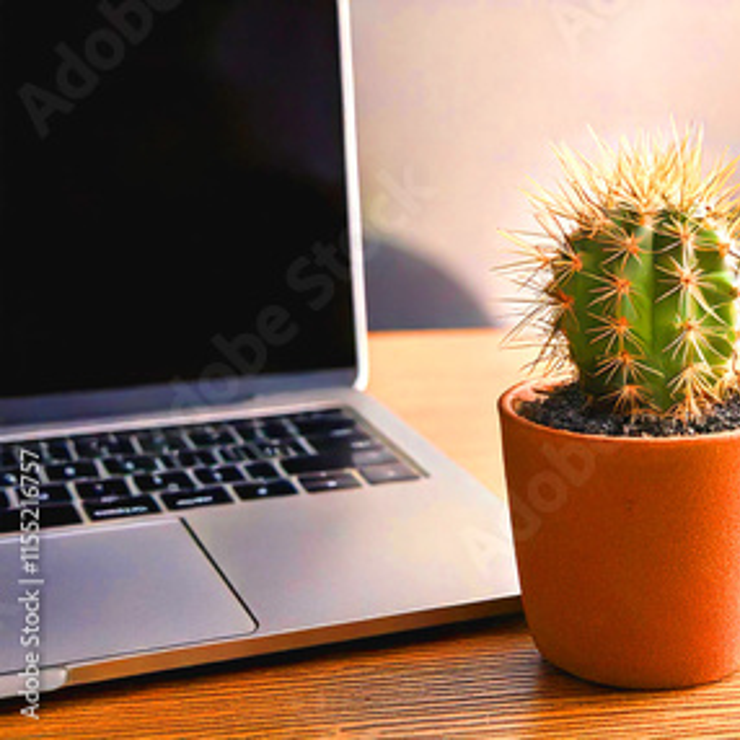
How far off is the plant pot rim seen at column 655, row 441 from whoever took this picture in centimeters? Just the number. 51.6
How far off is the terracotta pot seen at column 650, row 544 from whoever took this picture in centimeters? Just the number. 52.3
How far off is the cactus seen at column 650, row 278 from whoever took this picture in centimeters? Just the number. 51.8
